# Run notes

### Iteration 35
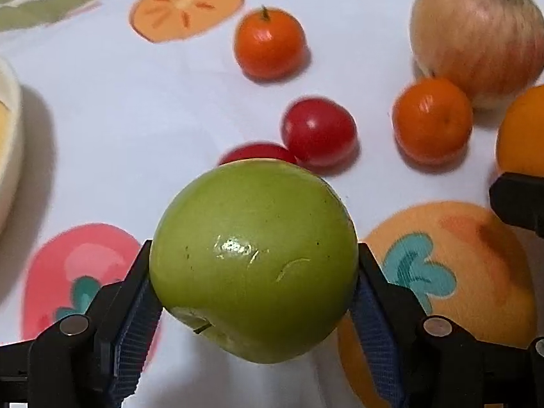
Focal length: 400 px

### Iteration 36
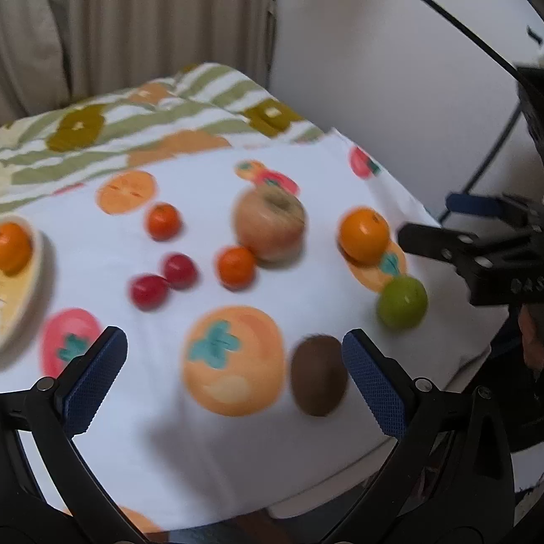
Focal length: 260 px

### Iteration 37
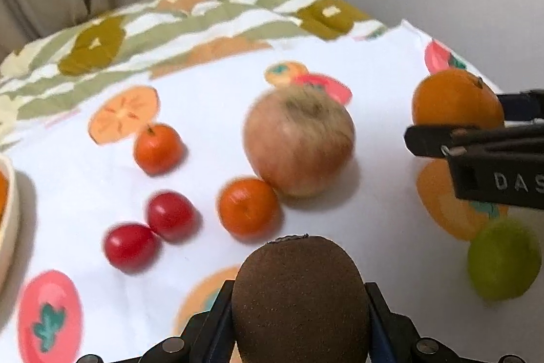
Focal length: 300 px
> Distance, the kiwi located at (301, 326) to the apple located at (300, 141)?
101mm

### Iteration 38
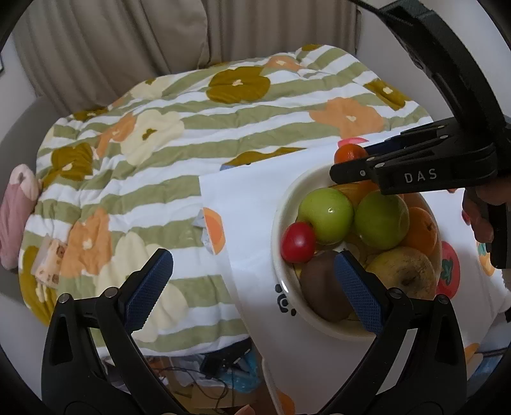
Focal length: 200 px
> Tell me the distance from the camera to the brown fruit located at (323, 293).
135mm
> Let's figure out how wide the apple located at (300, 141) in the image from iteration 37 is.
66mm
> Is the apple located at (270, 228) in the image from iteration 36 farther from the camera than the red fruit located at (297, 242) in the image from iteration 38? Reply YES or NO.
YES
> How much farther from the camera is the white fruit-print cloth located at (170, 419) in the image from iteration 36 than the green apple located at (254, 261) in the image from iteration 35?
86mm
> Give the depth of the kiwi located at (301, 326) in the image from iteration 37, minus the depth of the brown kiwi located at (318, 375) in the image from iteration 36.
-78mm
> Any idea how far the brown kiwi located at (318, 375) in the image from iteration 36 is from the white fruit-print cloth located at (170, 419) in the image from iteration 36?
117mm
